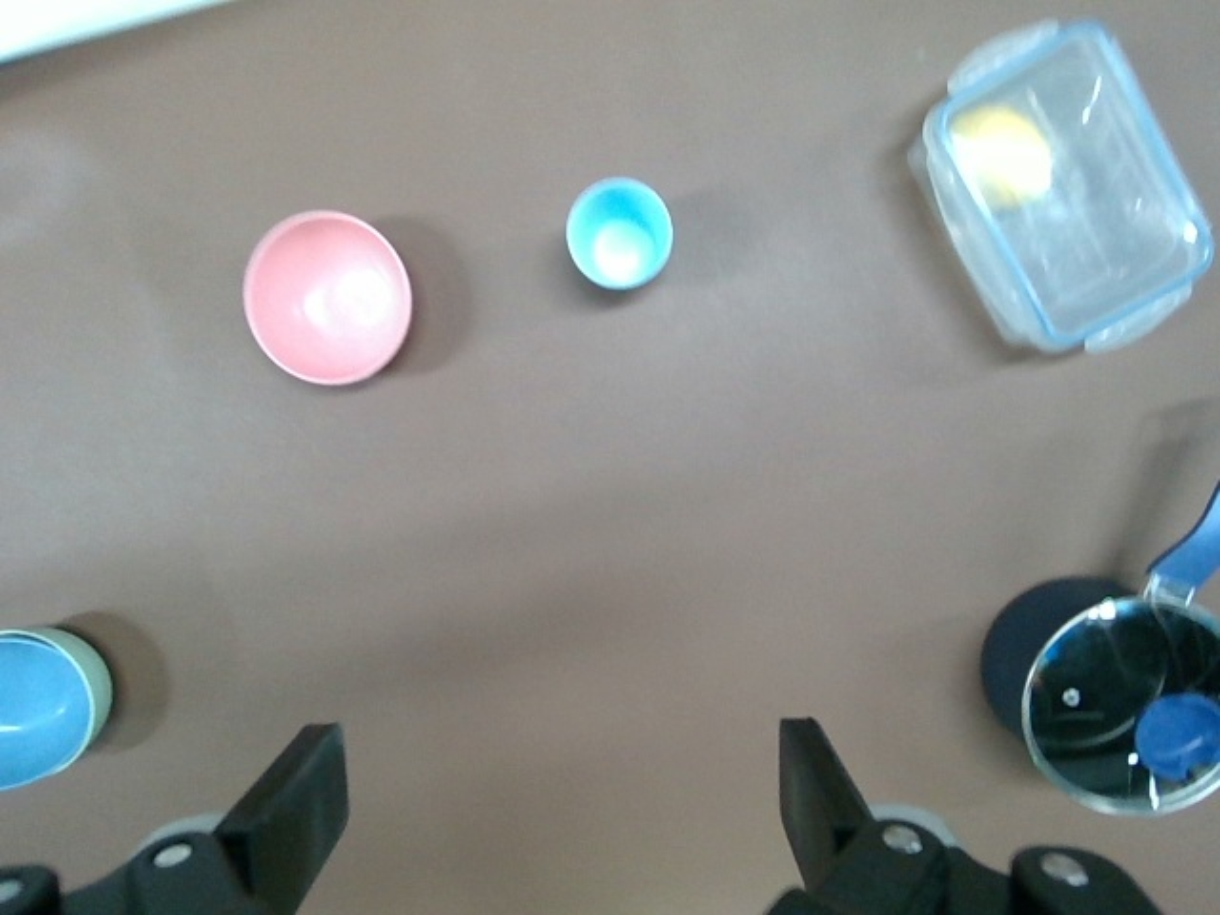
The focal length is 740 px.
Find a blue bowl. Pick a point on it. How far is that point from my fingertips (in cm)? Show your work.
Where the fingertips would meet: pixel (566, 729), depth ~ 16.4 cm
Blue bowl: pixel (620, 227), depth ~ 60.1 cm
Ahead = object depth - fingertip depth = 60.1 - 16.4 = 43.7 cm
Right of the fingertips ~ 1.5 cm
Down from the fingertips ~ -24.9 cm
Straight-line distance = sqrt(ahead**2 + right**2 + down**2) = sqrt(43.7**2 + 1.5**2 + (-24.9)**2) = 50.3 cm
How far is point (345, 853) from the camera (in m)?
0.69
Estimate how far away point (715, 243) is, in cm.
61.4
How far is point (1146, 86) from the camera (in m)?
0.58
